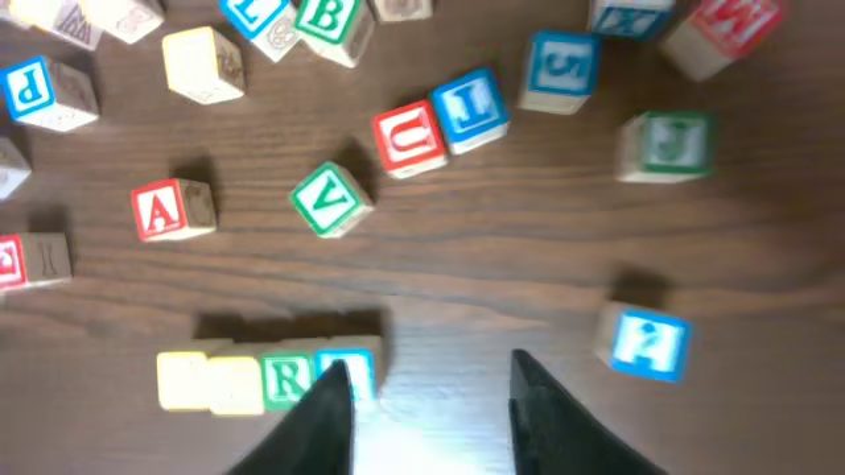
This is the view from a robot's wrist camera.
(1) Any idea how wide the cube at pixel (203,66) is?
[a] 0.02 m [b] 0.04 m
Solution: b
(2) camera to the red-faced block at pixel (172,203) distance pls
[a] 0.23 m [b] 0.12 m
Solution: a
